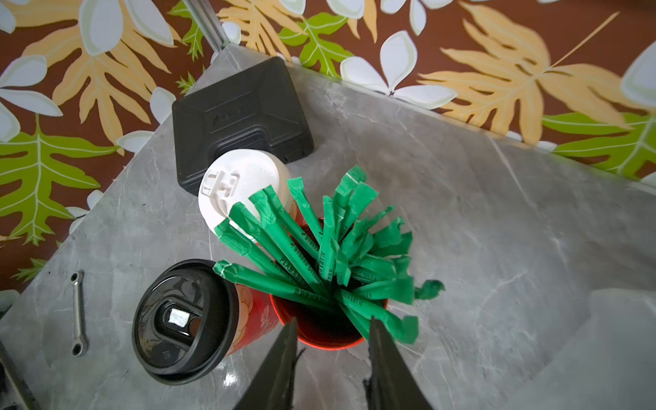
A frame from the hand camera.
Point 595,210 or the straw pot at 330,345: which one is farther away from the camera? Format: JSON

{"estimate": "point 595,210"}

